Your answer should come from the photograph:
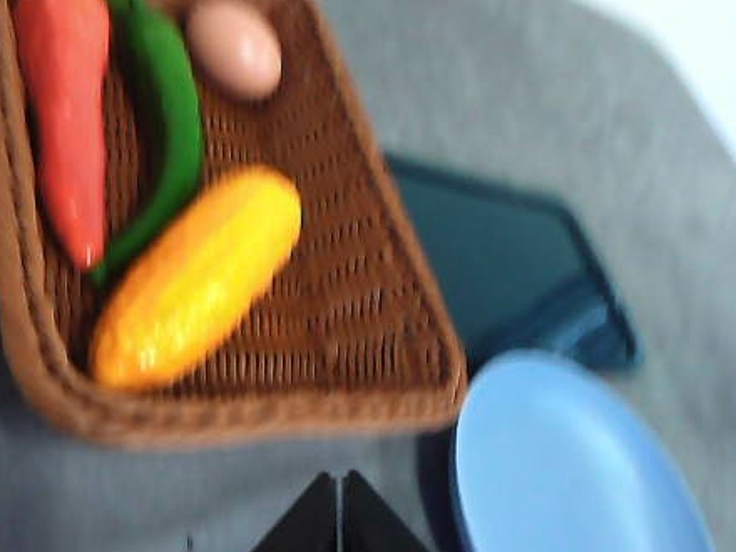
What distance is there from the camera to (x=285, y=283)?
383mm

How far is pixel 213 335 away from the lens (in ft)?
0.952

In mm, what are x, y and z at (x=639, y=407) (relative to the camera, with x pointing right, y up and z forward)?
(196, -95, 554)

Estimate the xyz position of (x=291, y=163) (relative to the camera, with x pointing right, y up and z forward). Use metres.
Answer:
(-0.042, 0.063, 0.423)

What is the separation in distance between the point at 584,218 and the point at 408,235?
34.0 cm

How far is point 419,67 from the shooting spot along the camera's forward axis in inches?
25.32

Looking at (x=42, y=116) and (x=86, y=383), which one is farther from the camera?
(x=42, y=116)

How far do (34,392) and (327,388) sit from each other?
16.1cm

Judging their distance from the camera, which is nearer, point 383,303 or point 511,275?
point 383,303

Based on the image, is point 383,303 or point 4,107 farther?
point 383,303

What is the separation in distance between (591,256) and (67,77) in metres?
0.447

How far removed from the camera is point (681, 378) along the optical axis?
0.617m

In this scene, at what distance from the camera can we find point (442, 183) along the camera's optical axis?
55.5cm

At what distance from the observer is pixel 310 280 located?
388 millimetres

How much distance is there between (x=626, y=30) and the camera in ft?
3.639

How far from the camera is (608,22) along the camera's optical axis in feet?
3.546

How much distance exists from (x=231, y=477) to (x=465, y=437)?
14.5 centimetres

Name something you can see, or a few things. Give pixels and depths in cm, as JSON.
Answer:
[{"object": "green pepper", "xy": [166, 119], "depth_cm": 35.6}, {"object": "brown wicker basket", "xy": [347, 327], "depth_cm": 37.1}, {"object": "orange-yellow corn", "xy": [196, 275], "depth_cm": 29.2}, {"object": "pale pinkish egg", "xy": [233, 47], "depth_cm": 41.8}, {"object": "red-orange carrot", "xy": [67, 91], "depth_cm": 31.9}]
